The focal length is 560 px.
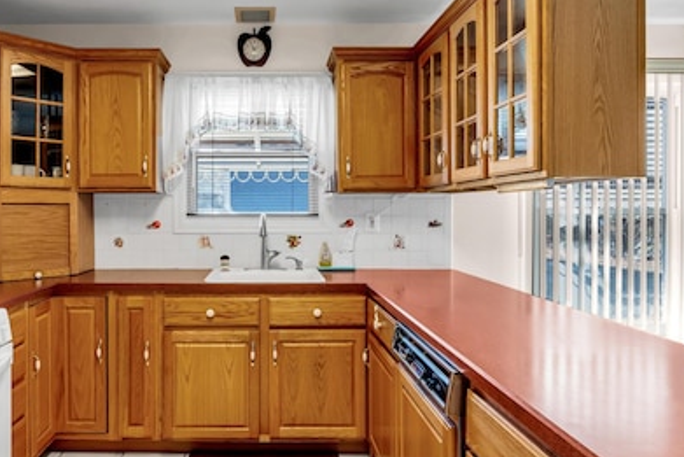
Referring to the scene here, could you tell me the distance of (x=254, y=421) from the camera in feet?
8.89

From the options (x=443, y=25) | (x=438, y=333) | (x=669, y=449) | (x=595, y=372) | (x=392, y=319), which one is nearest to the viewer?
(x=669, y=449)

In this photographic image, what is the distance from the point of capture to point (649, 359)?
1.46 m

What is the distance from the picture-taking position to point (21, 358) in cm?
223

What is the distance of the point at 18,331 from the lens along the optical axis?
7.17ft

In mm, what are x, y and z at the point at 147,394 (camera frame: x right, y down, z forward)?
(-961, 820, 2651)

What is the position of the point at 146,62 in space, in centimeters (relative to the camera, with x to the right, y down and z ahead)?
(-107, -91, 290)

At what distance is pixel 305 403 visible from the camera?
2736mm

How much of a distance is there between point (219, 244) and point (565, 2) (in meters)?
2.23

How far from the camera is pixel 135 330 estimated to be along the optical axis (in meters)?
2.65

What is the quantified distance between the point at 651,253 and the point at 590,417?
2.95 meters

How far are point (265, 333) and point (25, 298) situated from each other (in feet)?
3.63

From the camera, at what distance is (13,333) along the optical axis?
215 cm

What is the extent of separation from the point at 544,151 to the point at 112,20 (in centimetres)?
256

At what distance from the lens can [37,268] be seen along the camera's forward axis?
273 centimetres

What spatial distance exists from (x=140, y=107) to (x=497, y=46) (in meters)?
1.83

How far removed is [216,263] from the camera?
330cm

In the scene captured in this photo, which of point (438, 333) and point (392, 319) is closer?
point (438, 333)

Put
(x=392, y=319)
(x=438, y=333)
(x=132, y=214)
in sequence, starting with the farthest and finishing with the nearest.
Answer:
(x=132, y=214) > (x=392, y=319) > (x=438, y=333)

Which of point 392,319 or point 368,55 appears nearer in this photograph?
point 392,319

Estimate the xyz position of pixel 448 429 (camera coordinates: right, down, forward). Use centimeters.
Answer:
(27, 53, 152)

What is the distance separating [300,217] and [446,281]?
957mm

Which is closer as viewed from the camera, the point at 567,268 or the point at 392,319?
the point at 392,319
